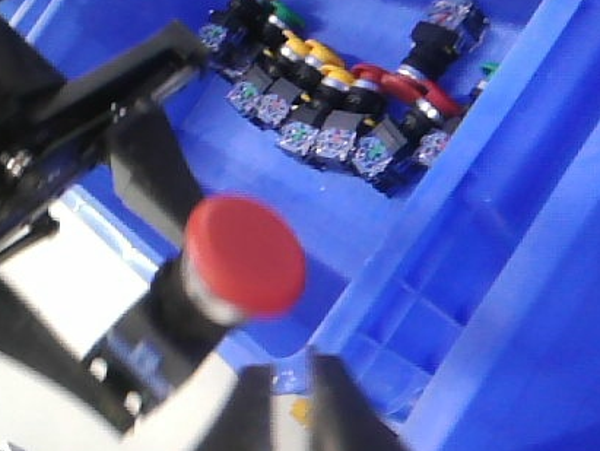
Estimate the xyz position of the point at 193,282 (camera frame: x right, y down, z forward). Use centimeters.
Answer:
(-2.9, 1.5, 19.3)

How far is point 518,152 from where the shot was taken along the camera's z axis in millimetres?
277

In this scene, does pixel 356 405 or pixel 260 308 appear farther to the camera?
pixel 260 308

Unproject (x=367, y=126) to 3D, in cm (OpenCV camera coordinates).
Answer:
(4.8, -7.1, 51.1)

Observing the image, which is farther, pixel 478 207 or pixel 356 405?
pixel 478 207

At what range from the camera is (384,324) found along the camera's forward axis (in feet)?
0.936

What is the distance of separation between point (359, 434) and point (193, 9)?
60.1 cm

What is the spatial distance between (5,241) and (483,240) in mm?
187

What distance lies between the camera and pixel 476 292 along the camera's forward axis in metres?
0.319

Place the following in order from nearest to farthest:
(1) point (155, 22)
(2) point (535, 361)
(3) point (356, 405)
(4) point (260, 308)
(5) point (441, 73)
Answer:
(3) point (356, 405) < (4) point (260, 308) < (2) point (535, 361) < (5) point (441, 73) < (1) point (155, 22)

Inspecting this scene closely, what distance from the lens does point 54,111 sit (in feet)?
0.710

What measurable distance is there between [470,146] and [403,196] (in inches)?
8.88

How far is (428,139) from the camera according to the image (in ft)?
1.531

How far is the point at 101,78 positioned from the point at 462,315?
0.608 ft

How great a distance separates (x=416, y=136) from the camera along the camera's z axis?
478mm

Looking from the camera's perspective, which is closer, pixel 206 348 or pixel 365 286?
pixel 206 348

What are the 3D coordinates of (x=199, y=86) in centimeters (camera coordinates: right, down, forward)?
(-9.7, -13.4, 68.7)

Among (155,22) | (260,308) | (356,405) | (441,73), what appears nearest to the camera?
(356,405)

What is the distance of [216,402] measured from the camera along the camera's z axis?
98 mm

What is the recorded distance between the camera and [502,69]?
0.270 meters

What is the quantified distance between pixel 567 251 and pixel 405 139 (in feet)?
0.860

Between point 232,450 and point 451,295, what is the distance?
0.744 ft

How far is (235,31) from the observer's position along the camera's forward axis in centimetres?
61.5
